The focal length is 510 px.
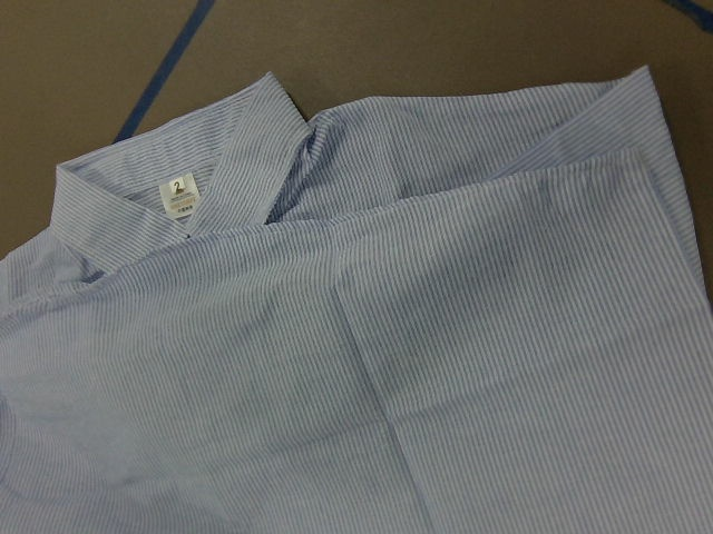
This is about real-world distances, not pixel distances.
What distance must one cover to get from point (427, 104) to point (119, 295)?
217 millimetres

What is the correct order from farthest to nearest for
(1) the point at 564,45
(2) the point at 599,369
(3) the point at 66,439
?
1. (3) the point at 66,439
2. (1) the point at 564,45
3. (2) the point at 599,369

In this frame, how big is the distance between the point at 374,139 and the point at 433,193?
0.047 metres

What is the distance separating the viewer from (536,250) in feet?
0.830

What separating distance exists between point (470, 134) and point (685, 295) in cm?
13.1

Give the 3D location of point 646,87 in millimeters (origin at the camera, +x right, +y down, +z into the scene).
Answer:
(144, -89, 256)

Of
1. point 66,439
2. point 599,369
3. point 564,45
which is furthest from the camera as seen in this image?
point 66,439

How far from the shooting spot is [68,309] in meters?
0.330

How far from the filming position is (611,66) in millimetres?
263

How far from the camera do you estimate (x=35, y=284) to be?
34.5 centimetres

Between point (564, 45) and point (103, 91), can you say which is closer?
point (564, 45)

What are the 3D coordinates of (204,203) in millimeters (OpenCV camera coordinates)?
(-92, -37, 309)

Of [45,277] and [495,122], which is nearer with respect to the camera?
[495,122]

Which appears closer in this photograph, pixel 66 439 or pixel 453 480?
pixel 453 480

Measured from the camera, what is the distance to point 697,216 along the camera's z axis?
0.806 feet

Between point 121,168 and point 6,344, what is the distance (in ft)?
0.490

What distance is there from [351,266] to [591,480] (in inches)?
6.17

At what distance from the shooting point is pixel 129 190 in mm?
319

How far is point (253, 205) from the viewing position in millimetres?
296

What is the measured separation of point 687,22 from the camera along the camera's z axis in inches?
10.07

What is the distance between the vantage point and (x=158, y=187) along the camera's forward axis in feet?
1.038

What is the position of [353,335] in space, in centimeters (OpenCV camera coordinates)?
(-0.2, 3.7, 27.0)

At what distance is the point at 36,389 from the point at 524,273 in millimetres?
314
